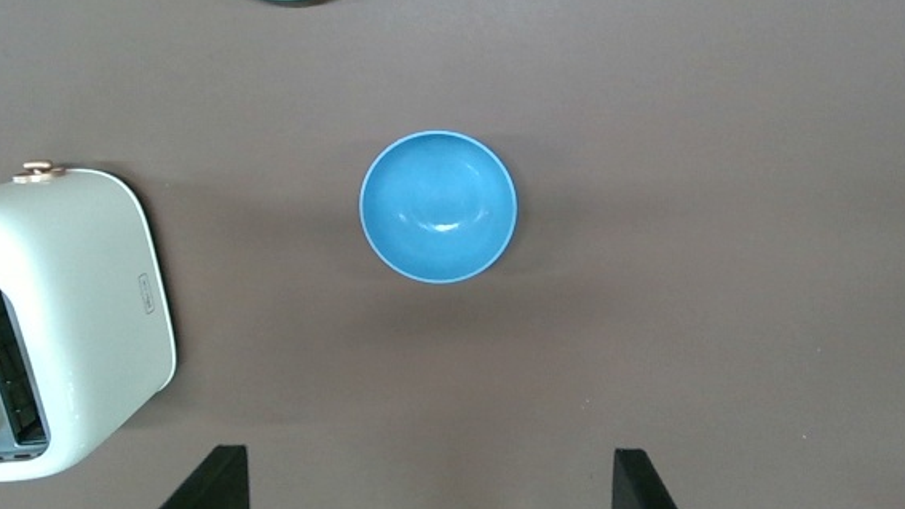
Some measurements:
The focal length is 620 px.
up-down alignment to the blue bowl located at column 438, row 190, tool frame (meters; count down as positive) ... -0.061
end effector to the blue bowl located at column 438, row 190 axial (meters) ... 0.406
